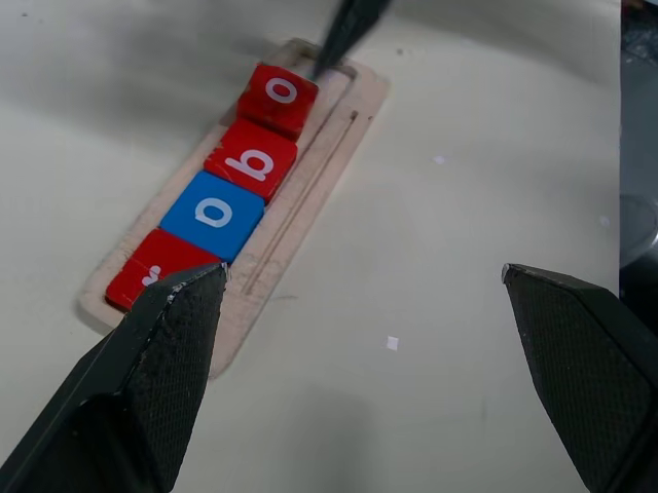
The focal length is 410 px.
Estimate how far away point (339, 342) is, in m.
0.154
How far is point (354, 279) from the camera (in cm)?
16.6
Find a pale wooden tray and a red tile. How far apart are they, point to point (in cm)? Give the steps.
Pale wooden tray: at (353, 91), depth ≈ 20.7 cm
Red tile: at (252, 158), depth ≈ 17.5 cm
Difference across the image ≈ 6.1 cm
Depth difference = 20.7 − 17.5 = 3.2 cm
Distance = √(difference across the image² + depth difference²) = √(6.1² + 3.2²) = 6.9 cm
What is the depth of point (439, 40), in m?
0.235
